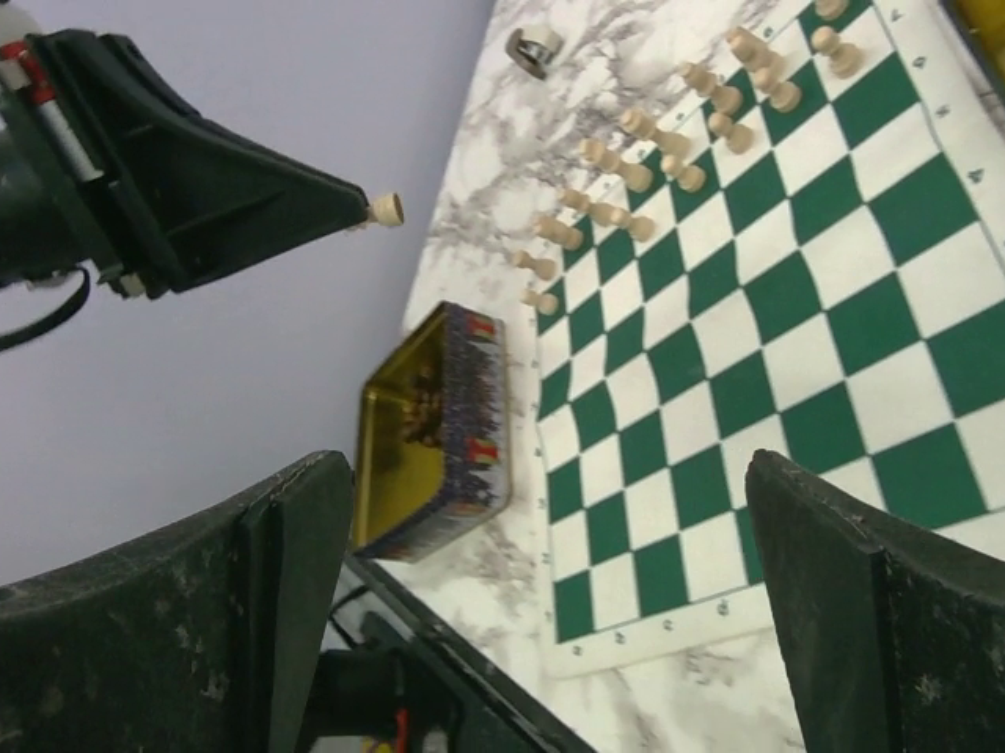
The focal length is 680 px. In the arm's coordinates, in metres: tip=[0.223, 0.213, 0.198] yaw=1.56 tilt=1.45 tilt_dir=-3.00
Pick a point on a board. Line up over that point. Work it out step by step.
Board: at (851, 322)
Going straight down, the gripper lands at: (946, 580)
Gap right in the picture ≈ -0.009 m
Gap up in the picture ≈ 0.116 m
Picture right, in the arm's axes = (cos(yaw), sin(yaw)) = (cos(1.56), sin(1.56)) = (0.011, 1.000)
Picture up, in the arm's axes = (-sin(yaw), cos(yaw)) = (-1.000, 0.011)
Move = gap right × picture right + gap up × picture up = -0.009 × (0.011, 1.000) + 0.116 × (-1.000, 0.011) = (-0.116, -0.008) m
Target = tip + move = (0.223, 0.213) + (-0.116, -0.008) = (0.107, 0.205) m
Distance to move = √((-0.116)² + (-0.008)²) = 0.116 m
Lined up already (within 0.02 m)? 0.116 ≥ 0.02, so no
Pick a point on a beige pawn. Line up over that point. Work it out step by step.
Beige pawn: at (633, 173)
Going straight down, the gripper lands at: (946, 580)
Gap right in the picture ≈ -0.119 m
Gap up in the picture ≈ 0.284 m
Picture right, in the arm's axes = (cos(yaw), sin(yaw)) = (cos(1.56), sin(1.56)) = (0.011, 1.000)
Picture up, in the arm's axes = (-sin(yaw), cos(yaw)) = (-1.000, 0.011)
Move = gap right × picture right + gap up × picture up = -0.119 × (0.011, 1.000) + 0.284 × (-1.000, 0.011) = (-0.285, -0.116) m
Target = tip + move = (0.223, 0.213) + (-0.285, -0.116) = (-0.062, 0.097) m
Distance to move = √((-0.285)² + (-0.116)²) = 0.308 m
Lined up already (within 0.02 m)? 0.308 ≥ 0.02, so no
